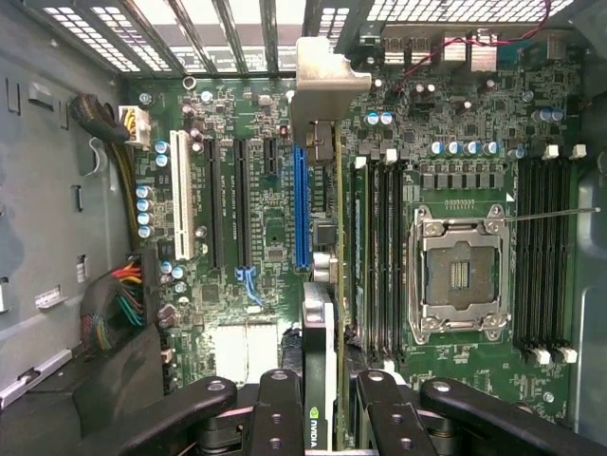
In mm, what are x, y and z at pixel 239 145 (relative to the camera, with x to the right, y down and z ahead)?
(-43, -58, 251)

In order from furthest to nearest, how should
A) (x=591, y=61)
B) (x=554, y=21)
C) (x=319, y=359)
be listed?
(x=591, y=61) > (x=554, y=21) > (x=319, y=359)

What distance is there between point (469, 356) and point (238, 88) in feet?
0.853

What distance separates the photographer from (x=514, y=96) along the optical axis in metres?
0.267

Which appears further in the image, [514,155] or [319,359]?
[514,155]

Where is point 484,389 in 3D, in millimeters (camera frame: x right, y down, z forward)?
(140, 121, 285)

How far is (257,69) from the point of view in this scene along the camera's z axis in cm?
24.7

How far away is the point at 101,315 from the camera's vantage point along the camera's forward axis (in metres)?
0.197

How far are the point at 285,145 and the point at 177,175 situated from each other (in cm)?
7.6

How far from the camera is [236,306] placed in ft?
0.885

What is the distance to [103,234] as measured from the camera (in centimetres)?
22.8

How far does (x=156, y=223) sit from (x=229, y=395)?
19.2 cm

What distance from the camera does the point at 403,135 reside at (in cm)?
26.4

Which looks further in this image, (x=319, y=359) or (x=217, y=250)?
(x=217, y=250)

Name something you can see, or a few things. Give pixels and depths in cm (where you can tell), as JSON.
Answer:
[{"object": "board", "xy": [270, 218], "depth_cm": 26.6}, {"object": "gpu", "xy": [317, 323]}]

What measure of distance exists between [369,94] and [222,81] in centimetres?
10.3

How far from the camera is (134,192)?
0.841 ft

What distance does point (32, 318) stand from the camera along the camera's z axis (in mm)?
164
